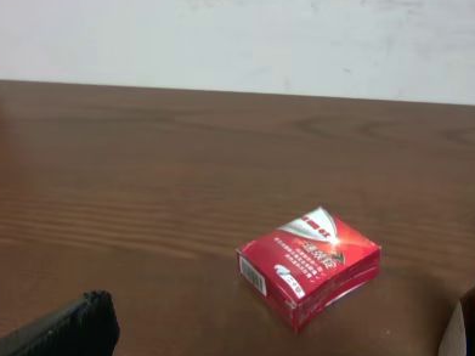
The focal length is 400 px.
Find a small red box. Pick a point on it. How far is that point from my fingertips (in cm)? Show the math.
Where the fingertips would meet: pixel (290, 308), depth: about 9.5 cm
Small red box: pixel (311, 260), depth: about 28.1 cm
Forward = object depth - fingertip depth = 28.1 - 9.5 = 18.6 cm
Right of the fingertips: about 1.3 cm
Down from the fingertips: about 3.2 cm
Straight-line distance = sqrt(forward^2 + right^2 + down^2) = sqrt(18.6^2 + 1.3^2 + 3.2^2) = 18.9 cm
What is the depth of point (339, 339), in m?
0.271
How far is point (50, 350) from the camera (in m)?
0.072
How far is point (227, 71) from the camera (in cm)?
63.0
